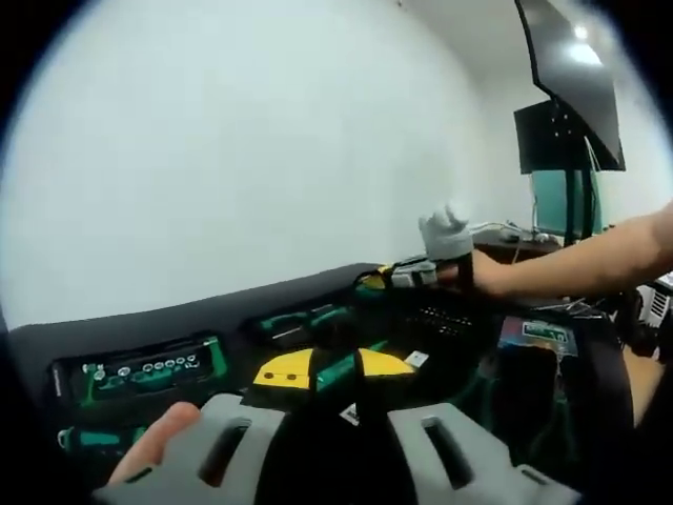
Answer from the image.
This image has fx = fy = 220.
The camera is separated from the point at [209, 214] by 0.391 metres.
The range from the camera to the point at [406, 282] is 0.295 metres.
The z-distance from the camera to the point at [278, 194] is 0.483 metres.
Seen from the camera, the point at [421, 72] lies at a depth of 0.768 metres.
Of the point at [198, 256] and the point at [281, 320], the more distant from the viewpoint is the point at [198, 256].
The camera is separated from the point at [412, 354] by 0.188 metres.
